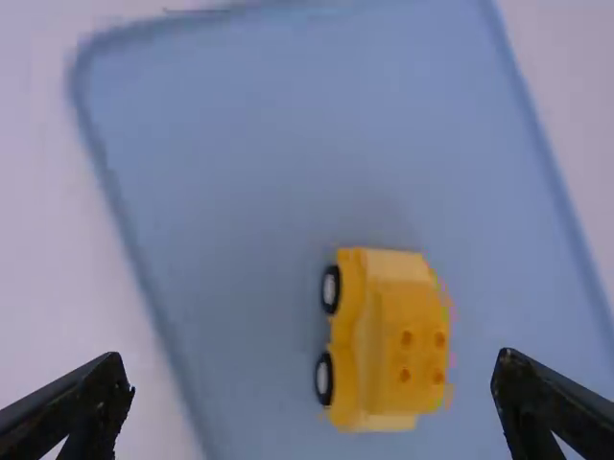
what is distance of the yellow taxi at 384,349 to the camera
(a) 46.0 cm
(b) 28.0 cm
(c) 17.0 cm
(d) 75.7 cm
(c)
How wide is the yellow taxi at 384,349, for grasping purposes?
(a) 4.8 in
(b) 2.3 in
(b)
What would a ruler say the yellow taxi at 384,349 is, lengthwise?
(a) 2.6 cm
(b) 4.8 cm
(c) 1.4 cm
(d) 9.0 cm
(d)
